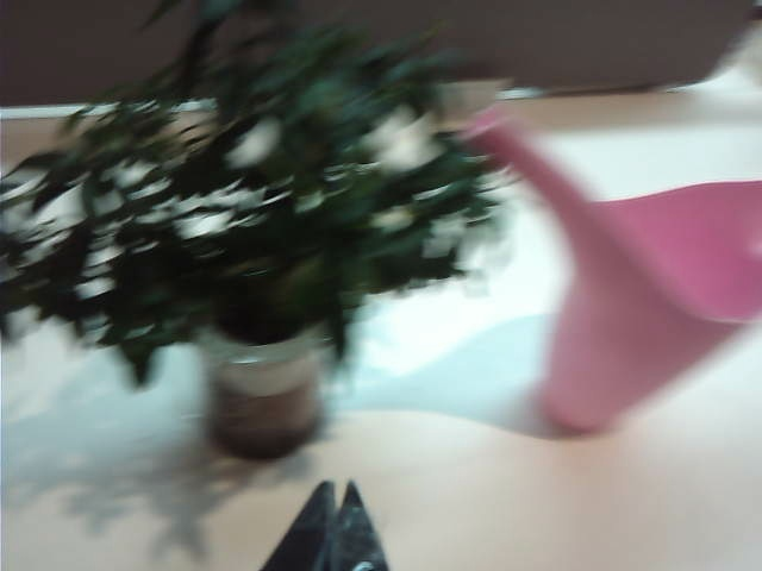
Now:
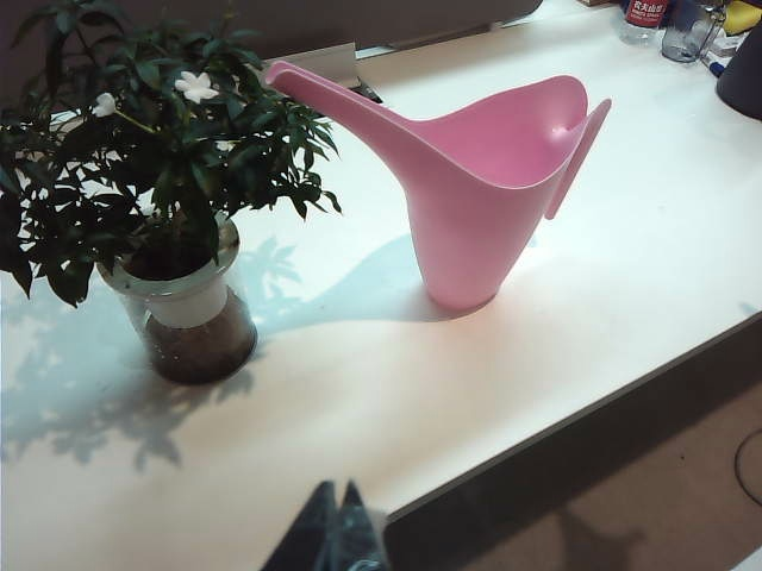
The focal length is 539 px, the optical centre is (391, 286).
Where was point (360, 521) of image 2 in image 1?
on the gripper
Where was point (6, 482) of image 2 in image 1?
[12, 534]
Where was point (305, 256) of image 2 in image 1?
[404, 318]
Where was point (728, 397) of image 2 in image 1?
out of view
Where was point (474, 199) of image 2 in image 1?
[670, 322]
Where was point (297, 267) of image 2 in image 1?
[394, 329]
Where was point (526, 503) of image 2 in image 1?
out of view
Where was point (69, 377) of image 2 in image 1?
[113, 413]
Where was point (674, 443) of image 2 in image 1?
out of view
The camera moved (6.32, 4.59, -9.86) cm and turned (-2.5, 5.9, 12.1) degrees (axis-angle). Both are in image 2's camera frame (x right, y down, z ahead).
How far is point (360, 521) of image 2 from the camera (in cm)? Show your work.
Match in image 1: it moves with the camera, so can't triangulate
Estimated depth ≈ 8.4 cm
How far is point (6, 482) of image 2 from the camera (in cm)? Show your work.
Match in image 1: (12, 534)
Lens distortion: small
Corrected for the turn = (12, 534) rotated by (2.5, -5.9, -12.1) degrees = (-3, 607)
Shift in y = 607 - 482 = 125 px
Pixels from centre = 607 - 286 = 321 px
Depth = (focal length · move down - pixels from centre · move ahead) / shift = (539 · 4.59 - 321 · (-9.86)) / 125 = (2474.01 - (-3165.06)) / 125 = 5639.07 / 125 = 45.1 cm
